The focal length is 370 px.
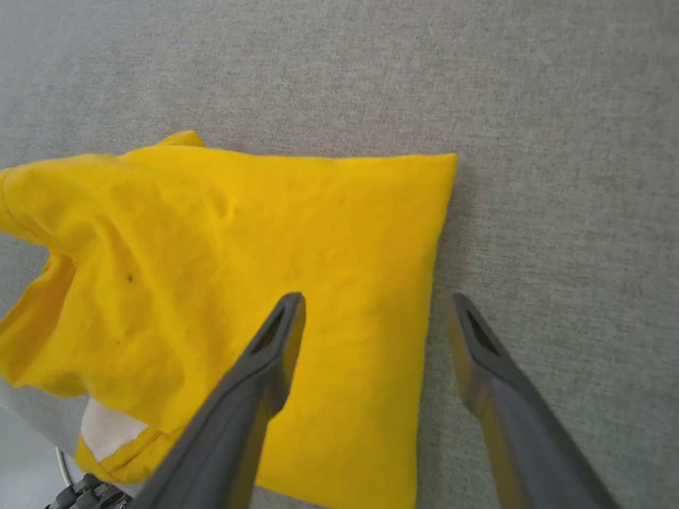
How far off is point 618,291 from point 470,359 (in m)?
0.082

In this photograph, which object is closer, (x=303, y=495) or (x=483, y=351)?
(x=483, y=351)

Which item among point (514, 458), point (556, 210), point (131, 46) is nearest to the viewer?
point (514, 458)

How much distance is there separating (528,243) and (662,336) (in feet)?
0.178

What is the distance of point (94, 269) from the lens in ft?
0.577

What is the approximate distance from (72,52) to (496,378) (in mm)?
386

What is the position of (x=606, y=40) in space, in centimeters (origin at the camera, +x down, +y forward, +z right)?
(-8.9, 14.1, 11.0)

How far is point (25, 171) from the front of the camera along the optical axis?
177mm

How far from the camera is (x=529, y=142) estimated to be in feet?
0.470

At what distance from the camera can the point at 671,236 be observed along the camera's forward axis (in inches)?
4.63

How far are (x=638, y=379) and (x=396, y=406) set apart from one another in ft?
0.277

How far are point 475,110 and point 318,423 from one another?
0.470 ft

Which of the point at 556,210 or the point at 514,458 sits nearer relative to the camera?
the point at 514,458

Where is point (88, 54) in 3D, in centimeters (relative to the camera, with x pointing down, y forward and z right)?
(-15.4, 29.6, -19.2)

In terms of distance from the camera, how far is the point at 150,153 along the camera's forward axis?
0.172 m

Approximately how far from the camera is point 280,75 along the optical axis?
0.205 m

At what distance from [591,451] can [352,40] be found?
0.210 metres

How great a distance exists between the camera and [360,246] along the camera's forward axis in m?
0.139

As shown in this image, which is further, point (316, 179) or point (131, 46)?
point (131, 46)

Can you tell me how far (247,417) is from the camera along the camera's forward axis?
0.233ft

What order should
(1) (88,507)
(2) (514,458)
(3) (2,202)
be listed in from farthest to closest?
(1) (88,507) → (3) (2,202) → (2) (514,458)

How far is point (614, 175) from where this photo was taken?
128mm

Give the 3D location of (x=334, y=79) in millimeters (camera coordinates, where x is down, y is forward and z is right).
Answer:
(-89, 189, -2)
